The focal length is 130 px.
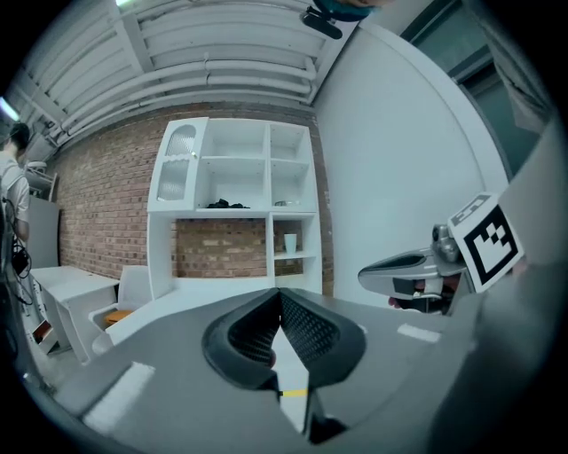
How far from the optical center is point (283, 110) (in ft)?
4.219

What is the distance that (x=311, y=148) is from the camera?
34.53 inches

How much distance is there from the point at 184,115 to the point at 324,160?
1609 mm

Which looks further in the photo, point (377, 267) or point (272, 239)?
point (272, 239)

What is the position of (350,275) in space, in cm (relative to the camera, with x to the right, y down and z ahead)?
(53.9, 40.7, 97.8)

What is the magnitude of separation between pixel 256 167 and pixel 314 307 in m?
0.930

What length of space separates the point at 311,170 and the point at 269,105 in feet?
3.772

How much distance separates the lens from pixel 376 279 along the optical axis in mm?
142

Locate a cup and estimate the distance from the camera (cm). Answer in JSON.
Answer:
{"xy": [290, 242], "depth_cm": 84.4}

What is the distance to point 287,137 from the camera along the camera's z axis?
3.227 ft

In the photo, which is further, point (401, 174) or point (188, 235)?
point (188, 235)

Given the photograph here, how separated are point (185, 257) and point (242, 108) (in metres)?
1.593

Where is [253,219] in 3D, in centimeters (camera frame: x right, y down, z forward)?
(-23.6, -4.3, 104.7)

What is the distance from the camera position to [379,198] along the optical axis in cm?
73.5

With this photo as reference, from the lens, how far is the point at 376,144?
27.53 inches

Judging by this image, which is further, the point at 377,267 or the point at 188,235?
the point at 188,235

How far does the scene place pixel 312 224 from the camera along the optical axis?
0.846 meters

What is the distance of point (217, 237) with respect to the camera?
969 millimetres

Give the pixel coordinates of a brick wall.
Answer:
(98, 213)
